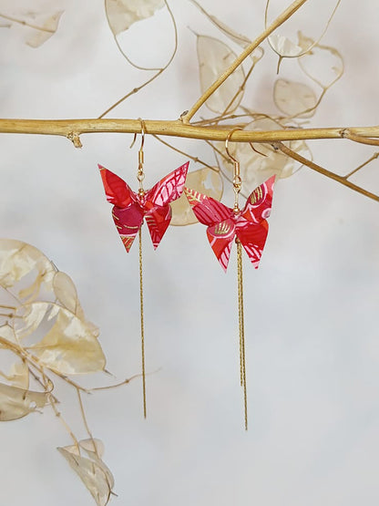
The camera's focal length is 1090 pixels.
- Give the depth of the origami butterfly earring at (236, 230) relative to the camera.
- 14.8 in
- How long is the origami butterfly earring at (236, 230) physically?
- 4.0 in
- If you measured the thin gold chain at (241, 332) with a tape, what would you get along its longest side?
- 2.6 in
